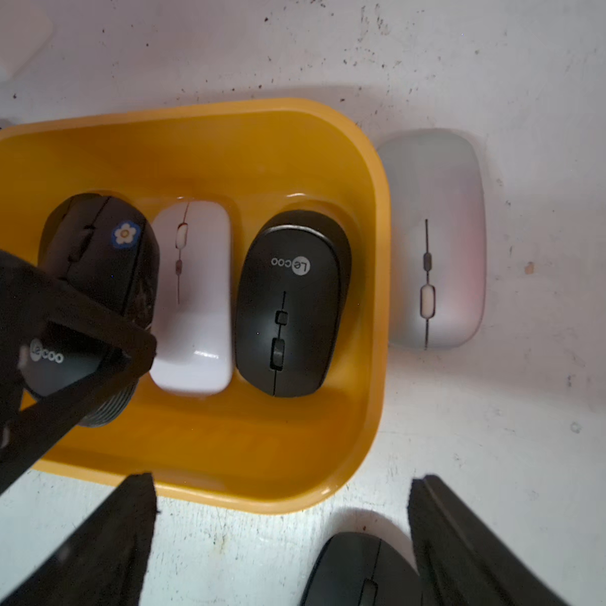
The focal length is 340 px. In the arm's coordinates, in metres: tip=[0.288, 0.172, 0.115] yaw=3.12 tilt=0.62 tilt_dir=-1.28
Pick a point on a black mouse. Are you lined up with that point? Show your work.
Black mouse: at (293, 285)
Where the gripper would land if lowered straight down: (331, 418)
Offset right in the image ≈ -0.015 m
Offset up in the image ≈ 0.069 m
Image right, in the arm's axes = (cos(yaw), sin(yaw)) = (cos(3.12), sin(3.12)) = (-1.000, 0.022)
Image up, in the arm's axes = (-sin(yaw), cos(yaw)) = (-0.022, -1.000)
Move = offset right × image right + offset up × image up = -0.015 × (-1.000, 0.022) + 0.069 × (-0.022, -1.000) = (0.013, -0.069) m
Target = tip + move = (0.288, 0.172) + (0.013, -0.069) = (0.301, 0.103) m
Length of the move = √(0.013² + (-0.069)²) = 0.070 m
Lined up (within 0.02 m)? 0.070 ≥ 0.02, so no
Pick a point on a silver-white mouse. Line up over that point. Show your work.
Silver-white mouse: at (431, 165)
Where the gripper would land if lowered straight down: (331, 418)
Offset right in the image ≈ 0.058 m
Offset up in the image ≈ 0.130 m
Image right, in the arm's axes = (cos(yaw), sin(yaw)) = (cos(3.12), sin(3.12)) = (-1.000, 0.022)
Image up, in the arm's axes = (-sin(yaw), cos(yaw)) = (-0.022, -1.000)
Move = offset right × image right + offset up × image up = 0.058 × (-1.000, 0.022) + 0.130 × (-0.022, -1.000) = (-0.061, -0.129) m
Target = tip + move = (0.288, 0.172) + (-0.061, -0.129) = (0.227, 0.043) m
Length of the move = √((-0.061)² + (-0.129)²) = 0.143 m
Lined up to begin with (within 0.02 m)? 0.143 ≥ 0.02, so no
